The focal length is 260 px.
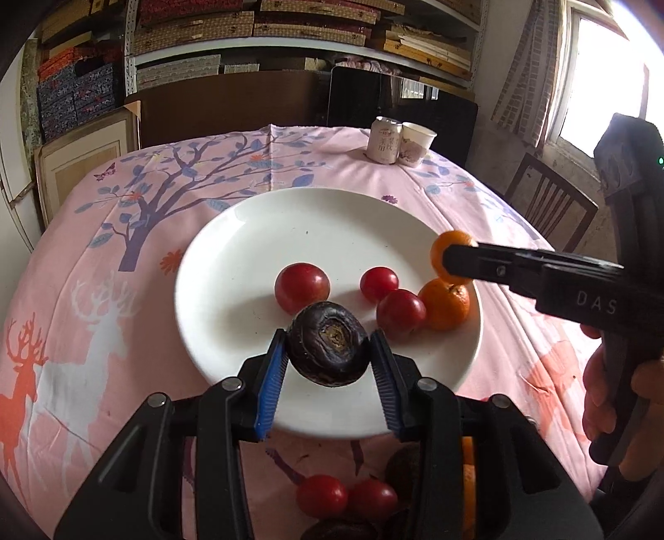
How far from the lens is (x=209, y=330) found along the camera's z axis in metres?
0.166

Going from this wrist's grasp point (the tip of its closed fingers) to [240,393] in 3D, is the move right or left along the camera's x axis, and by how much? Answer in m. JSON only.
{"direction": "left", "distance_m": 0.028}

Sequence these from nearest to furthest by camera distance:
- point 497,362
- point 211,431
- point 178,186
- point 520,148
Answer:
point 211,431
point 497,362
point 178,186
point 520,148

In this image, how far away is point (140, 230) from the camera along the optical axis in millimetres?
254

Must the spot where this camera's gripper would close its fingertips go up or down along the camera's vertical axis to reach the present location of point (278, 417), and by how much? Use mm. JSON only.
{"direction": "down", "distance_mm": 44}

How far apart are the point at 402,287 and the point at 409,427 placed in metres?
0.183

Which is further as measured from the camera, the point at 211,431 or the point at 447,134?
the point at 447,134

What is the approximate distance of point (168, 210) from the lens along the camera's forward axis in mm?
286

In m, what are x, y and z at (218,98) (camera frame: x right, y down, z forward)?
(-0.481, -0.762, 0.845)

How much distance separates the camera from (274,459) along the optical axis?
12.9 cm

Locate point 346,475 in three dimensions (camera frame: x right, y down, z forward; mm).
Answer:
(11, 129, 126)

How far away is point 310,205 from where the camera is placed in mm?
285

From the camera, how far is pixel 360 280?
0.708 ft

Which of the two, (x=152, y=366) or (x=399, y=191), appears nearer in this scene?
(x=152, y=366)

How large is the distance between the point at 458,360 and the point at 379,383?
10.3 cm

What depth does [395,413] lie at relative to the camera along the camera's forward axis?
0.071m

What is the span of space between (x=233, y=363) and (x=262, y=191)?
0.259 metres

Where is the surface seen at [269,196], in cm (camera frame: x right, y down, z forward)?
(-6.4, -8.4, 26.5)

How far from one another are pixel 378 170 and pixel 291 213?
0.834ft

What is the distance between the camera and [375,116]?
1.055 meters

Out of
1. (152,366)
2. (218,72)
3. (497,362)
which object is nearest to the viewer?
(152,366)

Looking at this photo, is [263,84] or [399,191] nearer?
[399,191]

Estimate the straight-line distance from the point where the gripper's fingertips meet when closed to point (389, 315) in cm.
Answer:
6.4

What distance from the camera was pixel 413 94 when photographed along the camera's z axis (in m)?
1.023

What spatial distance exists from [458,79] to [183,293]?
1.772 metres

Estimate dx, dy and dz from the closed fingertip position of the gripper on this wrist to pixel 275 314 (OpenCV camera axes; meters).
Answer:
(-0.042, -0.002, 0.068)

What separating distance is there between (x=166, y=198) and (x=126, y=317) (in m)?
0.204
